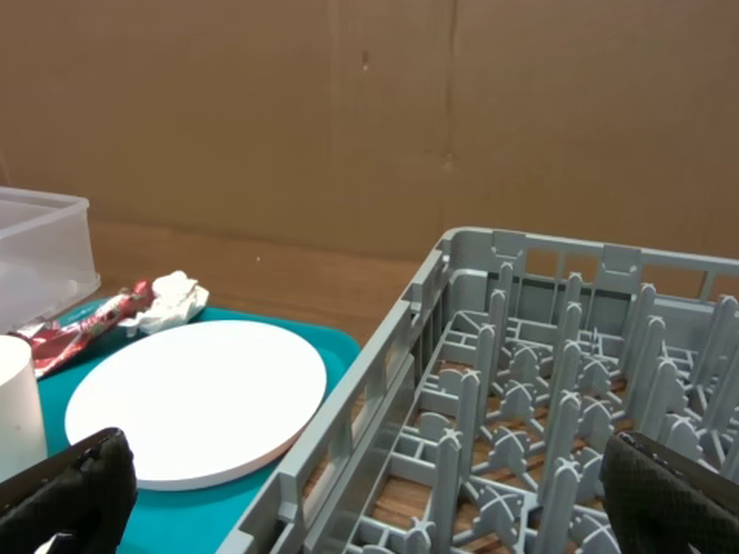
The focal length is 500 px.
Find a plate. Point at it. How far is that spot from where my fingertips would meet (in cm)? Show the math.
Where the fingertips would meet: at (367, 458), depth ≈ 9.5 cm
Plate: at (210, 391), depth ≈ 40.4 cm
Forward = object depth − fingertip depth = 40.4 − 9.5 = 30.9 cm
Right of the fingertips ≈ -12.8 cm
Down from the fingertips ≈ 6.0 cm
Distance = √(forward² + right² + down²) = √(30.9² + (-12.8)² + 6.0²) = 34.0 cm
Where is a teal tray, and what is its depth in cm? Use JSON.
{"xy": [182, 522], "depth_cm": 29.7}
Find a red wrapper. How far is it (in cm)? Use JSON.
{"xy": [56, 340], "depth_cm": 43.3}
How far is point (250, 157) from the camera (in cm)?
69.1
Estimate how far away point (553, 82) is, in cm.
52.7
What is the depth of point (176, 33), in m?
0.656
